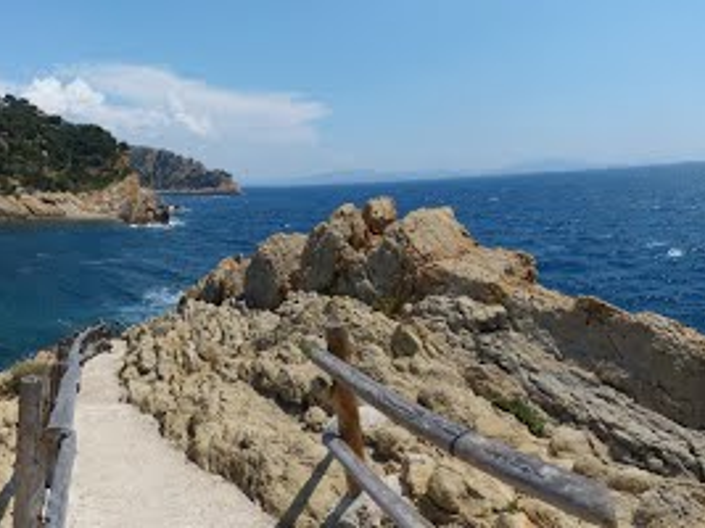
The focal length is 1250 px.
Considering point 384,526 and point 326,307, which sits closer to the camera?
point 384,526

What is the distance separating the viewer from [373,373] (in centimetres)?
1476

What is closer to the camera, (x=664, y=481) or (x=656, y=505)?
(x=656, y=505)

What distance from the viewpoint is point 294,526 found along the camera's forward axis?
910cm

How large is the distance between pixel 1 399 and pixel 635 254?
53.3m

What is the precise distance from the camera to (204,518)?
9.84m

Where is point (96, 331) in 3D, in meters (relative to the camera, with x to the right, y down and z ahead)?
(-3.77, 1.05, 21.13)

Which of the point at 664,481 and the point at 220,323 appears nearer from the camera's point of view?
the point at 664,481

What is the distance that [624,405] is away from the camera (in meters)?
15.3

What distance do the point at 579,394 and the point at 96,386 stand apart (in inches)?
234

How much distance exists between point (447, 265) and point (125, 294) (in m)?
40.6

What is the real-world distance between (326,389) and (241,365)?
2047 millimetres

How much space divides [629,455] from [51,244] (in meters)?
72.0

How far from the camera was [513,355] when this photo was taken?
1593 centimetres

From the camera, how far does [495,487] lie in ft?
32.7

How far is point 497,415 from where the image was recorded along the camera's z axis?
575 inches

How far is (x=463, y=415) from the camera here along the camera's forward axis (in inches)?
554

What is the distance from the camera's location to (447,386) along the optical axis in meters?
15.0

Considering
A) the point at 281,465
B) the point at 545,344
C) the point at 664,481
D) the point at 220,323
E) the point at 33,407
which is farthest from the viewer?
the point at 220,323

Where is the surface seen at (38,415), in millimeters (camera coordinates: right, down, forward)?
(-1826, 930, 8393)

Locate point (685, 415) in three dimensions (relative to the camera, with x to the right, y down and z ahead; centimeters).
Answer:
(413, 191, 1518)

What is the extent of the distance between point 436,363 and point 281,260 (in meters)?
6.17

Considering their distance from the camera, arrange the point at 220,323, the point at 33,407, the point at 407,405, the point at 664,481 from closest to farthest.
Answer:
the point at 407,405 < the point at 33,407 < the point at 664,481 < the point at 220,323
